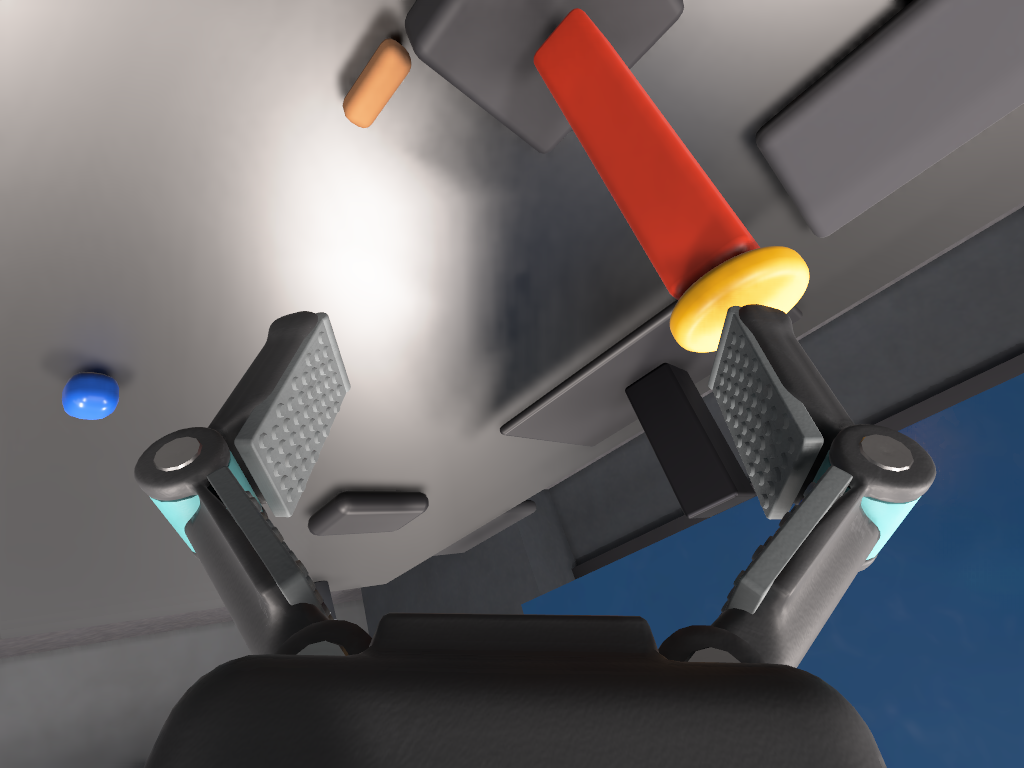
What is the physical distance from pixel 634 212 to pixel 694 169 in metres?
0.02

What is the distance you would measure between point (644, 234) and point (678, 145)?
2.9 cm

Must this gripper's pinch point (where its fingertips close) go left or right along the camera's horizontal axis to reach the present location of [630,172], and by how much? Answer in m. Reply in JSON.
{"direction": "right", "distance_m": 0.035}

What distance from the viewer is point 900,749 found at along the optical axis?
1.302 ft

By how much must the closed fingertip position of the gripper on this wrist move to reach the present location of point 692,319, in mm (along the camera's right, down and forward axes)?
(46, -8, 10)

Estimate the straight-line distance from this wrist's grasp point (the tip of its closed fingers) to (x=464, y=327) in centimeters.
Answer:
29.9

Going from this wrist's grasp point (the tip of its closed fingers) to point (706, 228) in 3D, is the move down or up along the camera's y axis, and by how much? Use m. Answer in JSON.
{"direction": "up", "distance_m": 0.035}

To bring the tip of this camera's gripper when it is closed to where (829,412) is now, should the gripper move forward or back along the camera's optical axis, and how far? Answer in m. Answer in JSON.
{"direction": "back", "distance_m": 0.040}

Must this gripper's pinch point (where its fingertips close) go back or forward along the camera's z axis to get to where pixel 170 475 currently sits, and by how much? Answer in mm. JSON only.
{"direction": "back", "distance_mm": 46}

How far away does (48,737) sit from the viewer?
3.01 meters

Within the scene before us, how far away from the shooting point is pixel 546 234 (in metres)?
0.37

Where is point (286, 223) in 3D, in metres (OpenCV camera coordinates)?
(-0.125, -0.089, 0.292)

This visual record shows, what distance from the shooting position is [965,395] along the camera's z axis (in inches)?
87.86

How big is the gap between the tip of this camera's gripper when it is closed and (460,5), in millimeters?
152

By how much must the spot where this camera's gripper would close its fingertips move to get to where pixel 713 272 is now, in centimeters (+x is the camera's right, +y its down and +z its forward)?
(5.0, -2.0, 0.4)

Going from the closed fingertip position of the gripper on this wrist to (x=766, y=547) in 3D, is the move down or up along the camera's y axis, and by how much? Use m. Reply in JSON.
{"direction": "down", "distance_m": 0.033}

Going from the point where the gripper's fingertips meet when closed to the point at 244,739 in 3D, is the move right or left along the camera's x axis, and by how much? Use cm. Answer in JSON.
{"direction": "left", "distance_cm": 2.8}

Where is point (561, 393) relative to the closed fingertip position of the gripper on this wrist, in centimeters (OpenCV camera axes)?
(5.0, 2.0, 43.4)

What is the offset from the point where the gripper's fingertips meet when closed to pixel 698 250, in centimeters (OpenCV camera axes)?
(5.0, -2.9, 1.5)

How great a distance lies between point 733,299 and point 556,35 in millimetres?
136
